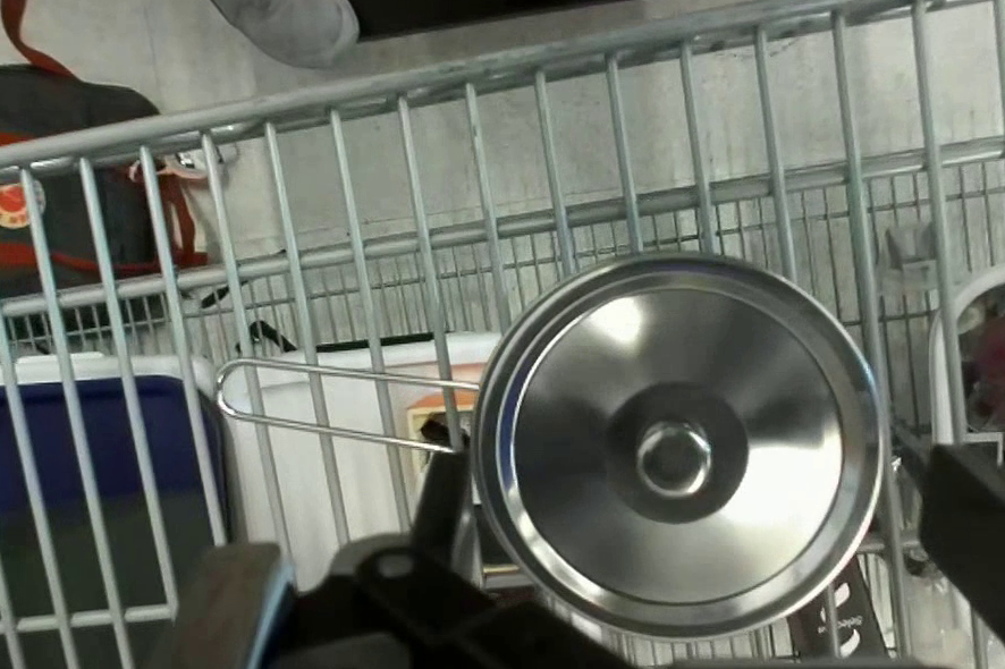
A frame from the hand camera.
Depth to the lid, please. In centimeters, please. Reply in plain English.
Close to 22.9 centimeters.
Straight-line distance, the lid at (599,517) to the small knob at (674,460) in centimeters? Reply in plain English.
Just about 2.6 centimeters.
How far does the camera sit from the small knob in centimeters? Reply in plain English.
Depth: 22.4 centimeters.
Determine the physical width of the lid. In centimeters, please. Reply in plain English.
11.0 centimeters, roughly.
